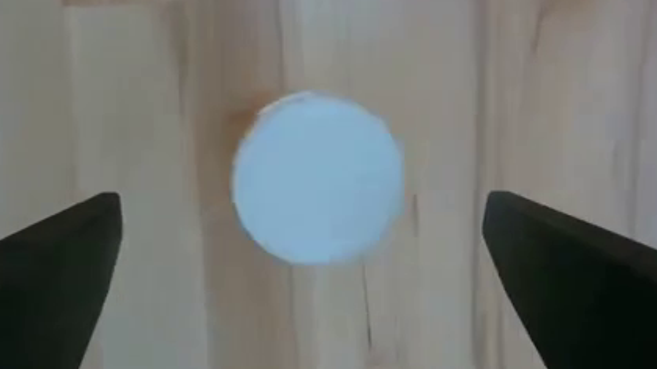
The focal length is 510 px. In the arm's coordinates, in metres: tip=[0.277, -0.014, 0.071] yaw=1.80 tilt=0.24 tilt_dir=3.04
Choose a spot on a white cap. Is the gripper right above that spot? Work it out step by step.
White cap: pixel (319, 162)
Spot straight below the gripper: (288, 186)
Gap right in the picture ~ 0.007 m
Gap up in the picture ~ 0.005 m
Picture right, in the arm's axes = (cos(yaw), sin(yaw)) = (cos(1.80), sin(1.80)) = (-0.227, 0.974)
Picture up, in the arm's axes = (-sin(yaw), cos(yaw)) = (-0.974, -0.227)
Move = gap right * picture right + gap up * picture up = 0.007 * (-0.227, 0.974) + 0.005 * (-0.974, -0.227) = (-0.006, 0.006) m
Target = tip + move = (0.277, -0.014) + (-0.006, 0.006) = (0.271, -0.008) m
Length of the move = sqrt((-0.006)**2 + 0.006**2) = 0.008 m
Lined up (within 0.02 m)? 0.008 < 0.02, so yes
